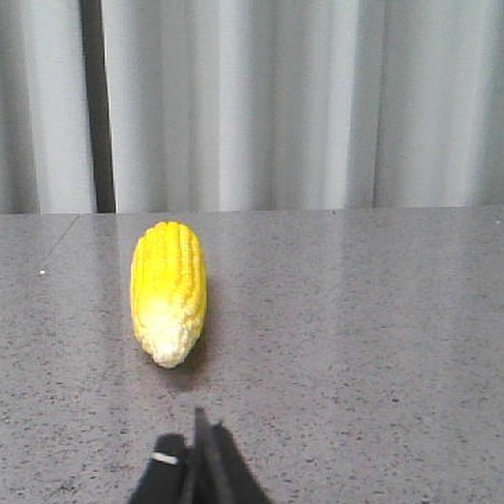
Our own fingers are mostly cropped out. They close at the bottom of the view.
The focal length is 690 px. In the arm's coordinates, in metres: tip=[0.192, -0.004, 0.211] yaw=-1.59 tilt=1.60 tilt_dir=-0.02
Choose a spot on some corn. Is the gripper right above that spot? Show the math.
Corn: pixel (171, 292)
Where the gripper would land: below the image
Offset right in the image: about -0.017 m
Offset up in the image: about 0.268 m
Image right, in the arm's axes = (cos(yaw), sin(yaw)) = (cos(-1.59), sin(-1.59)) = (-0.019, -1.000)
Image up, in the arm's axes = (-sin(yaw), cos(yaw)) = (1.000, -0.019)
Move = offset right * image right + offset up * image up = -0.017 * (-0.019, -1.000) + 0.268 * (1.000, -0.019) = (0.268, 0.012) m
New position = tip + move = (0.192, -0.004) + (0.268, 0.012) = (0.460, 0.008) m
Distance to move = sqrt(0.268^2 + 0.012^2) = 0.268 m
Lined up (within 0.02 m)? 0.268 >= 0.02, so no
